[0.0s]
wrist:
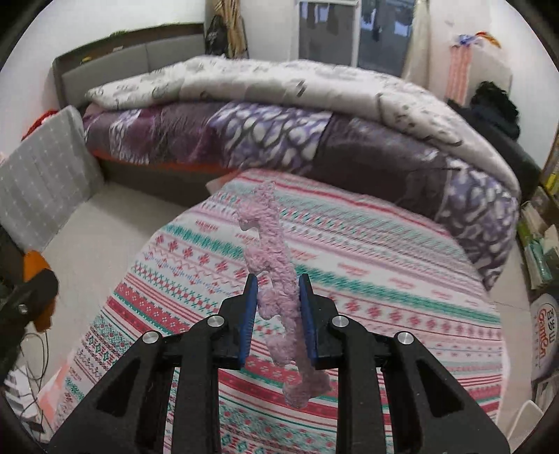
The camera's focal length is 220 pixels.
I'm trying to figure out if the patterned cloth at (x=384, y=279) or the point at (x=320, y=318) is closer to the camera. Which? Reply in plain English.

The point at (x=320, y=318), by the look of it.

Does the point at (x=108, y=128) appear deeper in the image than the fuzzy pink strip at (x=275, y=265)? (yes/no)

yes

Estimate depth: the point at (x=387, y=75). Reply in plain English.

Around 102.2 centimetres.

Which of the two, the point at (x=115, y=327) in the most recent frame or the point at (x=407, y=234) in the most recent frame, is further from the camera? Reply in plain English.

Probably the point at (x=407, y=234) in the most recent frame.

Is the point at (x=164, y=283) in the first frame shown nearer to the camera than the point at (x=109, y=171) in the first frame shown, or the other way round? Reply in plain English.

The point at (x=164, y=283) in the first frame shown sits closer.

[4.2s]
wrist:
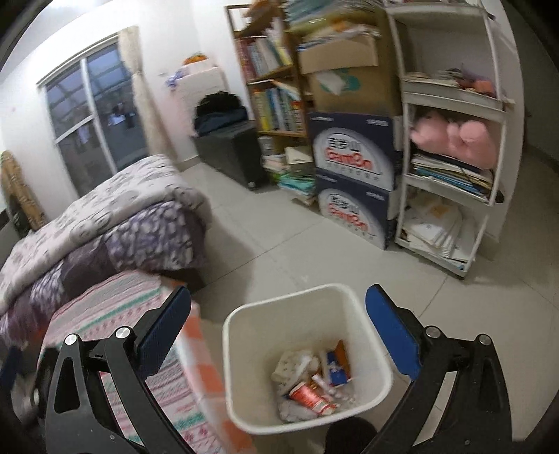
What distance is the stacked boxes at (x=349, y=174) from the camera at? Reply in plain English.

Depth: 73.0 centimetres.

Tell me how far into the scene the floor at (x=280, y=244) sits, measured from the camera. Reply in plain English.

Its depth is about 90.0 centimetres.

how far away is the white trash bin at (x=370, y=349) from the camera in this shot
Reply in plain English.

Roughly 26.6 centimetres.

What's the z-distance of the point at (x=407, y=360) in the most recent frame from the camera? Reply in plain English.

About 6.1 centimetres.

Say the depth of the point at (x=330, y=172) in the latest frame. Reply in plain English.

Approximately 80.6 centimetres.

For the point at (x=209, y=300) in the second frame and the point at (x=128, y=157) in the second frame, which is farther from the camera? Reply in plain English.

Farther: the point at (x=128, y=157) in the second frame

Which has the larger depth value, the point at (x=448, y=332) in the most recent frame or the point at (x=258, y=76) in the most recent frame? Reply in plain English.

The point at (x=258, y=76) in the most recent frame is further.

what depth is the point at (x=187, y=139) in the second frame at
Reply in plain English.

Its depth is about 224.8 centimetres.

